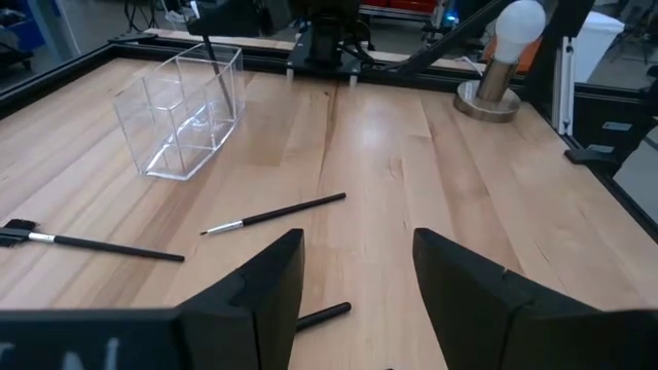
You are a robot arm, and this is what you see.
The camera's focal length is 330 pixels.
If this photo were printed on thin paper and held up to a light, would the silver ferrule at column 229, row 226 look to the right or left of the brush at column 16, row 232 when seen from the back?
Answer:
left
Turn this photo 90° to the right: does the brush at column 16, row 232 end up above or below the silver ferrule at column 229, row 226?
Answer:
above
